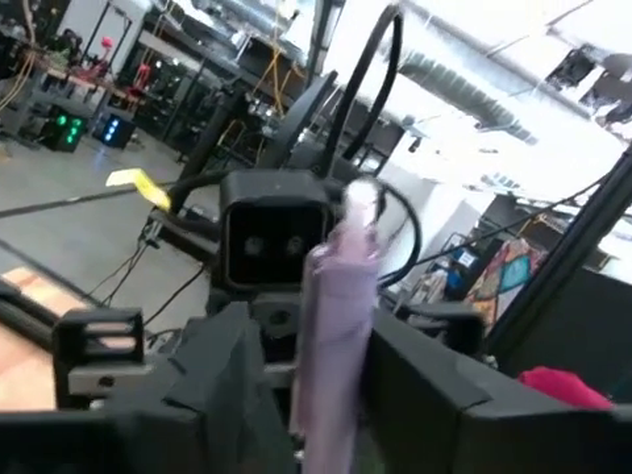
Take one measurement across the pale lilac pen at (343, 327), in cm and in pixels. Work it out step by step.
True size ≈ 1.4 cm
Endpoints: (301, 323), (370, 331)
Apparent size = √((370 - 301)² + (331 - 323)²) = 69 px
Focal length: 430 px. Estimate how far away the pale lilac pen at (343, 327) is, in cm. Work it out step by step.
Distance = focal length × true size / apparent size = 430 × 1.4 / 69 = 8.7 cm
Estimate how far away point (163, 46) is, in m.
5.281
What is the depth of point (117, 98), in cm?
545.3
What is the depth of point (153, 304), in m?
2.913
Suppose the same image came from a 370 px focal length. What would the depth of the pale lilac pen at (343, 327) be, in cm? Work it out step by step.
Distance = focal length × true size / apparent size = 370 × 1.4 / 69 = 7.5 cm
